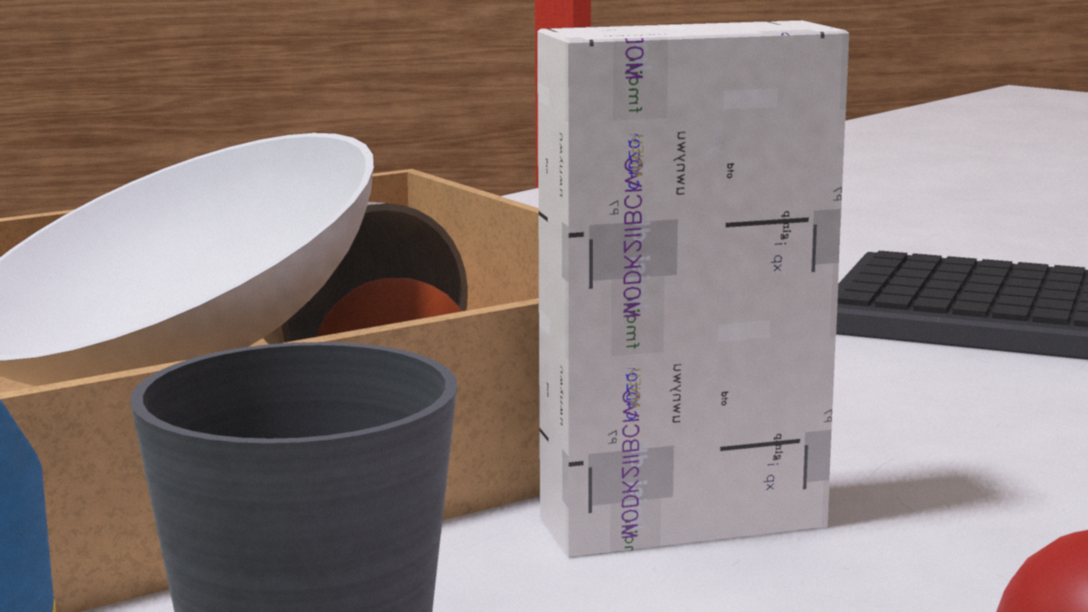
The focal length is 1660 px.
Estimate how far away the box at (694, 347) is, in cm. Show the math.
Actual size ≈ 17.8 cm
Edge pixels: (693, 24), (696, 542)
Size in pixels = √((696 - 693)² + (542 - 24)²) = 518 px
Depth = focal length × actual size / size in pixels = 1660 × 17.8 / 518 = 57.0 cm
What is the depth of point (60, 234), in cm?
69.7
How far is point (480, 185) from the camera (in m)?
3.594
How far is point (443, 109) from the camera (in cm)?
353.4
